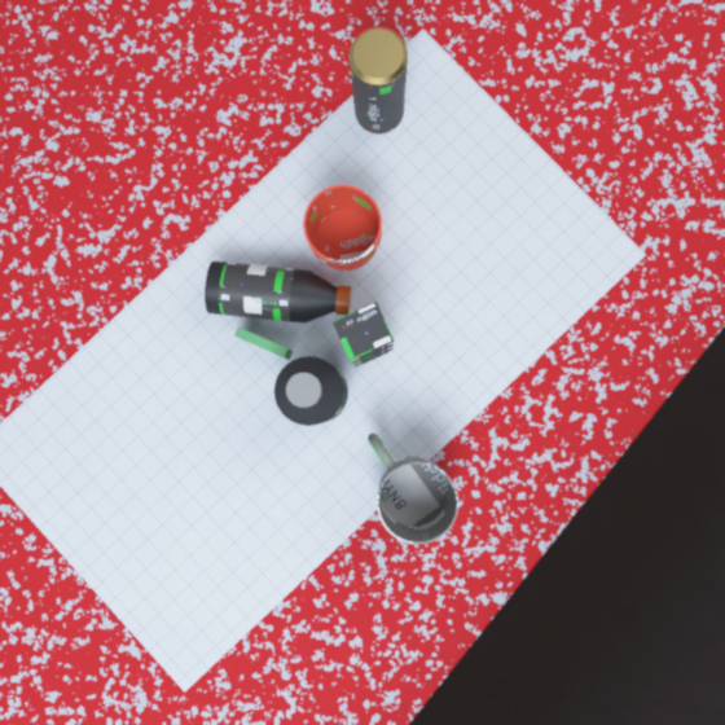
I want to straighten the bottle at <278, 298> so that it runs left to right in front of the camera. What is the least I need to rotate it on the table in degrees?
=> 6°
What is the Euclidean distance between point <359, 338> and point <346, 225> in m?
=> 0.18 m
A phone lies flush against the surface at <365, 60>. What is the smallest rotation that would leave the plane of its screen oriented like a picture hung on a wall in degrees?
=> 90°
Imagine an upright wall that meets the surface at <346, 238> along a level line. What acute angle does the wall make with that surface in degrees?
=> 90°
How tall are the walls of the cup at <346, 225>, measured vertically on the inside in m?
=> 0.07 m
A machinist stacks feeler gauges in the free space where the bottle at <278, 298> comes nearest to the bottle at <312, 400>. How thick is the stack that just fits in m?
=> 0.04 m
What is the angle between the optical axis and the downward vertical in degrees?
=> 4°
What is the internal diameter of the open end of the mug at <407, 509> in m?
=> 0.07 m
